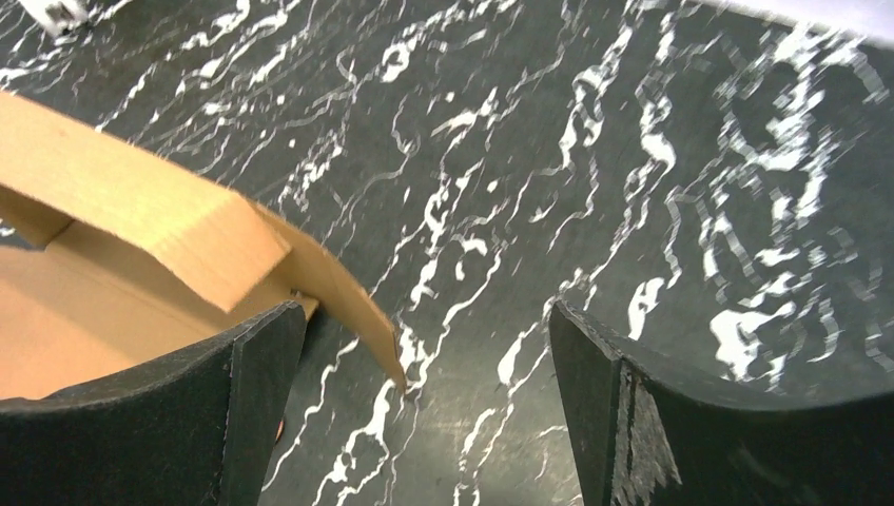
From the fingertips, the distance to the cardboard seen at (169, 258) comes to 0.115 m.
